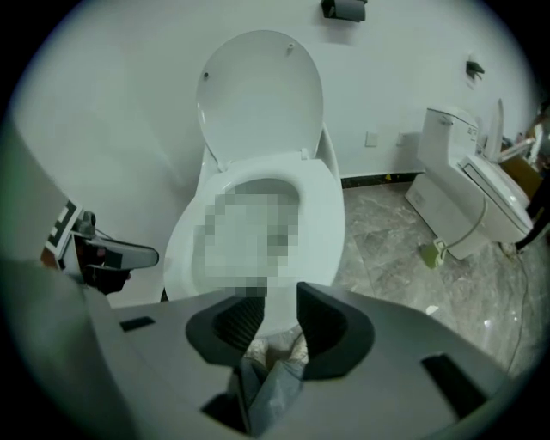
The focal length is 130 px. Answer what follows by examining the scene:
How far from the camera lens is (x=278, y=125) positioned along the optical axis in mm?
316

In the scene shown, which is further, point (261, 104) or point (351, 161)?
point (351, 161)

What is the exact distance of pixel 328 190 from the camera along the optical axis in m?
0.238

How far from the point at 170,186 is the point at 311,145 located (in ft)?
2.826

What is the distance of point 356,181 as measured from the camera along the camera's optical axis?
0.827m

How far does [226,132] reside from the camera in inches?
13.39

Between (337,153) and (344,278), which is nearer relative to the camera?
(344,278)

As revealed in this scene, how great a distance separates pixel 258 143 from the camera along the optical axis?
13.82 inches

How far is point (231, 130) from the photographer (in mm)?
335

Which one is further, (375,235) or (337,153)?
(337,153)

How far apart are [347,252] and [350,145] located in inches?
23.47

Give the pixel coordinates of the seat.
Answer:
(320, 225)

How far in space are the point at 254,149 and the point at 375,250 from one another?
0.672 metres

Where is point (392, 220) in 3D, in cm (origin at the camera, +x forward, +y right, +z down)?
(62.0, 65.7, 1.9)

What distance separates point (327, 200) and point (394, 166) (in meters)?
0.943

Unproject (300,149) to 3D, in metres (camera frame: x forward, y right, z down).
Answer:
(0.339, 0.058, -0.192)

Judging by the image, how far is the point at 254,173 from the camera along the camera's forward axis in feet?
1.101

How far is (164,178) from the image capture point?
631 millimetres
